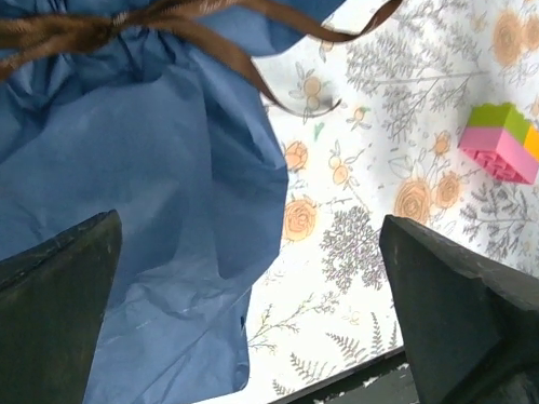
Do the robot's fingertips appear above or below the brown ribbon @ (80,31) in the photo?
below
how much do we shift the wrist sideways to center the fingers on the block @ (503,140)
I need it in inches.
right 7 in
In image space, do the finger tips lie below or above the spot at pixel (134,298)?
above
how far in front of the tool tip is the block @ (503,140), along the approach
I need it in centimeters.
roughly 16 cm
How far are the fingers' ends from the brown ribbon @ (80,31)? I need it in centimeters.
roughly 9 cm
